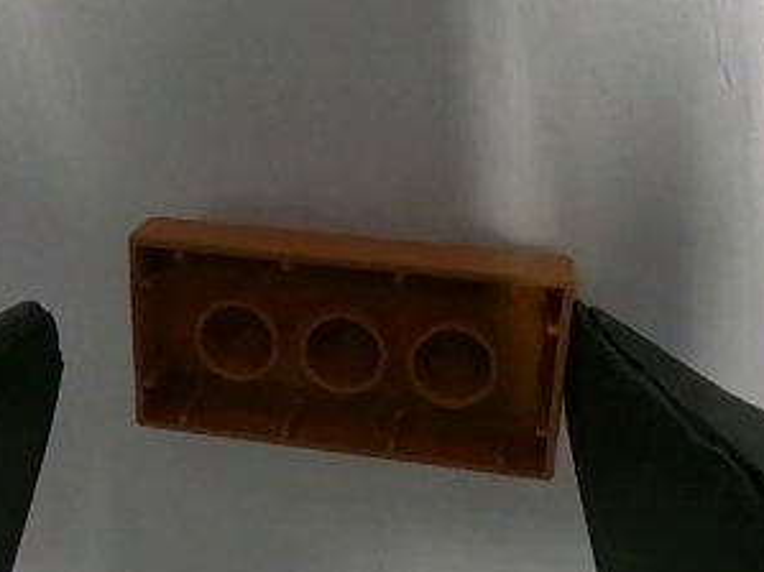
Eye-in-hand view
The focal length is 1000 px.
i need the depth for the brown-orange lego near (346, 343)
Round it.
15 centimetres.

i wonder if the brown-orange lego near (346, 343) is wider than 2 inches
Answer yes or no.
No.

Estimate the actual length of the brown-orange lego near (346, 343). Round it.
6 centimetres.

